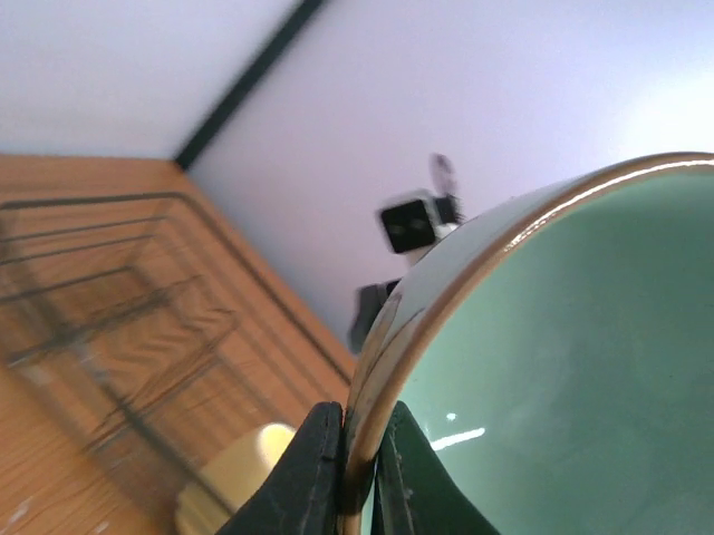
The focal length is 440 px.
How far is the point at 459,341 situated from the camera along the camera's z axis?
116mm

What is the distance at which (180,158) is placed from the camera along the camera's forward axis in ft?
2.88

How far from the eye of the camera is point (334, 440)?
75 mm

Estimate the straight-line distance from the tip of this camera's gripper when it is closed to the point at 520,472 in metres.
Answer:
0.07

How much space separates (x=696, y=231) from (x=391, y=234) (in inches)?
9.95

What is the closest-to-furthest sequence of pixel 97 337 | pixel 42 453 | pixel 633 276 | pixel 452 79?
pixel 633 276 → pixel 42 453 → pixel 97 337 → pixel 452 79

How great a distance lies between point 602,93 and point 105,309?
0.79 meters

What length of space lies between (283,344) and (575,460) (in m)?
0.61

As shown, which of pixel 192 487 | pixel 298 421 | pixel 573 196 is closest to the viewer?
pixel 573 196

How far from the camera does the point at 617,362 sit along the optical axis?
0.13 metres

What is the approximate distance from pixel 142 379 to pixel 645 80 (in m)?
0.83

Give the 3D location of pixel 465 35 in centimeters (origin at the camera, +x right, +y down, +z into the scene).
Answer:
(18.9, -39.3, 72.7)

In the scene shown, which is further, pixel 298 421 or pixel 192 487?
pixel 298 421

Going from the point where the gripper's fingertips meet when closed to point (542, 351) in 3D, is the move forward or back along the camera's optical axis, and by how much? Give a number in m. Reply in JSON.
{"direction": "forward", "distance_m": 0.032}

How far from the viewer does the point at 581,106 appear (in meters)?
0.71

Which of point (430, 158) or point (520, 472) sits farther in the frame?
point (430, 158)

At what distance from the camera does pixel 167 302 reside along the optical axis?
1.888 ft

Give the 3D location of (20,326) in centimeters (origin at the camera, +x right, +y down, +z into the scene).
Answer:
(-31.5, 5.4, 40.8)

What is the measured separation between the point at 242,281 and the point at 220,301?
9.1cm

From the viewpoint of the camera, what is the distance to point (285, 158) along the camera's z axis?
0.85 meters

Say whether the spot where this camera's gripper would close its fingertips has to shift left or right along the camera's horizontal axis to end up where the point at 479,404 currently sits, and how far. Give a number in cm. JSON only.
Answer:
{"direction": "right", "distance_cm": 3.5}

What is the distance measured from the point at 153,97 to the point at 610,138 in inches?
28.88

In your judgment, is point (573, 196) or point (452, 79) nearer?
point (573, 196)

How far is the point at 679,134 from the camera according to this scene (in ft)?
2.23

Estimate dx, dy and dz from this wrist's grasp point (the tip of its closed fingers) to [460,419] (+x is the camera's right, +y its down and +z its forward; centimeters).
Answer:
(2.9, 0.8, 2.8)

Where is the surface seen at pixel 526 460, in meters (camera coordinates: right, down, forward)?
(0.052, 0.058, 0.130)

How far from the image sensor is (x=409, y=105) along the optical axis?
2.540ft
